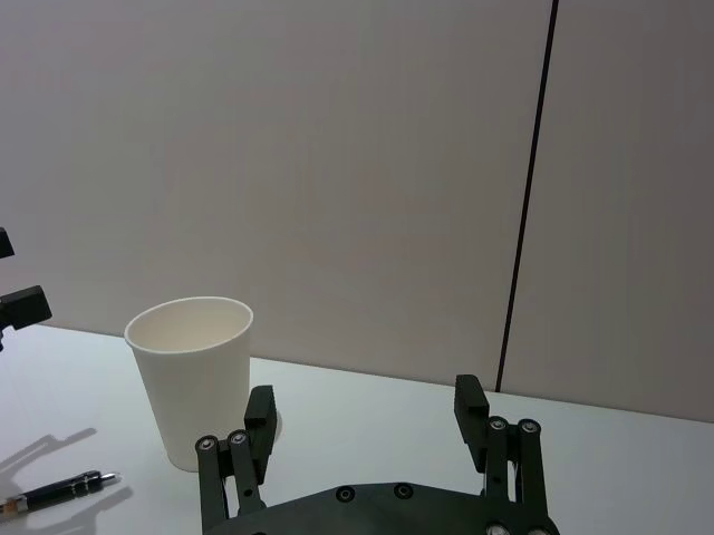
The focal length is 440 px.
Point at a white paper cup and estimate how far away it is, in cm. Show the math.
Location: (196, 395)
Edges: (149, 398), (248, 362)
Size in the image = sqrt((248 - 149)^2 + (398 - 362)^2) = 105 px
True size: about 7.2 cm
Depth = focal length * true size / size in the image = 440 * 7.2 / 105 = 30.2 cm
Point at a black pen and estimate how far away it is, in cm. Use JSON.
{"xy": [85, 484], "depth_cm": 32.0}
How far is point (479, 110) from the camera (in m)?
0.353
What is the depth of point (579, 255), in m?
0.374
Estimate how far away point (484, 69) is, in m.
0.342
